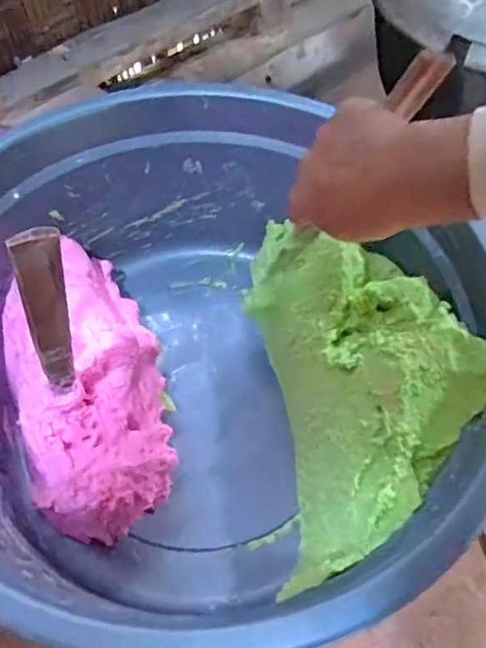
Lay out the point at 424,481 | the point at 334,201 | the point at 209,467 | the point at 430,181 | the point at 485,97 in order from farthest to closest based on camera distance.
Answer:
the point at 485,97 > the point at 209,467 > the point at 424,481 > the point at 334,201 > the point at 430,181

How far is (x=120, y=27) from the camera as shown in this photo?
0.912 meters

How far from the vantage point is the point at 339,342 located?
45.3cm

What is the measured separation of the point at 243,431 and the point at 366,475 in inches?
5.82

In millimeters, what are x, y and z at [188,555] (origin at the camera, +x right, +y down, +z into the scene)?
(-41, 171, 452)

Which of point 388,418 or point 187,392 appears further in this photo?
point 187,392

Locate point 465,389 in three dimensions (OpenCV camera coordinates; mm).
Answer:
(138, 40, 378)

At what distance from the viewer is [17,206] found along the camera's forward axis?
1.581ft

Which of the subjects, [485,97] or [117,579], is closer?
[117,579]

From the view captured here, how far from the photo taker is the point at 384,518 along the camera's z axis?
36.1 cm

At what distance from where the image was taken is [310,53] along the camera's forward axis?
3.632ft

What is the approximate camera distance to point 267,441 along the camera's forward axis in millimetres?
511

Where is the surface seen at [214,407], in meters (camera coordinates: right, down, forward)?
(-0.025, 0.072, 0.521)

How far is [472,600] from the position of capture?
0.445m

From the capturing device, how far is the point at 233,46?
1.041m

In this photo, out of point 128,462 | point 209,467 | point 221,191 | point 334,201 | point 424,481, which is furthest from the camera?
point 221,191

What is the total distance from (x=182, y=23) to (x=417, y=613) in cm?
87.1

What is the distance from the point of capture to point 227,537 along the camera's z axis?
1.517ft

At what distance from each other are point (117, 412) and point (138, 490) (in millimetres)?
59

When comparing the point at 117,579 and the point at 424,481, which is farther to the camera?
the point at 117,579

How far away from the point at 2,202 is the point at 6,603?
30.5 centimetres

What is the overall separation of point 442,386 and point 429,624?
0.178 metres

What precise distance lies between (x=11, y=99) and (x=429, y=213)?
695 mm
